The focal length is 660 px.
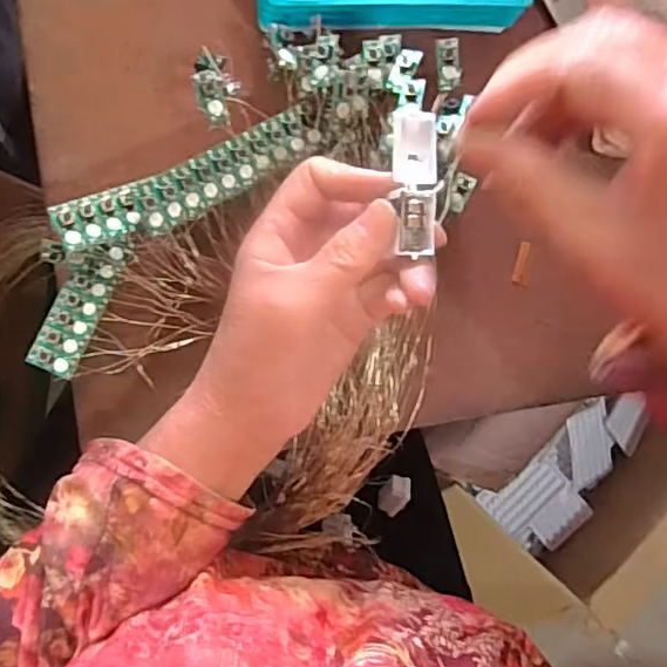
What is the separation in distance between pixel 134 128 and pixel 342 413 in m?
0.174

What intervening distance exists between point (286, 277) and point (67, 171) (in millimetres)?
129

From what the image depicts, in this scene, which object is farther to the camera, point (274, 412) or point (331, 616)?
point (331, 616)

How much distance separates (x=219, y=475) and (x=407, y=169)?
0.148m

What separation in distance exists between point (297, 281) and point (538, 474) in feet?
3.189

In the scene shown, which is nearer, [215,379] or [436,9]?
[215,379]

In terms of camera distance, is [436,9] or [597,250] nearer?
[597,250]

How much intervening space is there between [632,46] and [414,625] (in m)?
0.237

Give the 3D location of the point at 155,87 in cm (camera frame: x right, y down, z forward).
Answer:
(-8.8, -12.0, 31.6)

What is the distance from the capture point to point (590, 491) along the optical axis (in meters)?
1.151

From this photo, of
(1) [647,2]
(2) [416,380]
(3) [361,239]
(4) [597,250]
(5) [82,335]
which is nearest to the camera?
(4) [597,250]

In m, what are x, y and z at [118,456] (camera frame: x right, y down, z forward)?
(-0.094, 0.054, 0.278)

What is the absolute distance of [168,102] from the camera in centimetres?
31.8

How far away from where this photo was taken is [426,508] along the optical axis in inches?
22.61

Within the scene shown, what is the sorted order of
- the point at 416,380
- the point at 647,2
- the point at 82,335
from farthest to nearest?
the point at 647,2 > the point at 416,380 > the point at 82,335

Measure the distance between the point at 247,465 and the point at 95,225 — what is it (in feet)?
0.407

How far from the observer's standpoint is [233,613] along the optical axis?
0.888ft

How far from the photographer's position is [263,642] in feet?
0.866

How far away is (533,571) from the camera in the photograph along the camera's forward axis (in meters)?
0.995

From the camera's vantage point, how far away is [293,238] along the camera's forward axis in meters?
0.282

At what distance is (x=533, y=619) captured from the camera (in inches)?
40.20

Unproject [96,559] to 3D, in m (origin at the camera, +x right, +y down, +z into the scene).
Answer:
(-0.100, 0.096, 0.268)

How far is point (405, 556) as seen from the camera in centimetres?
58.1
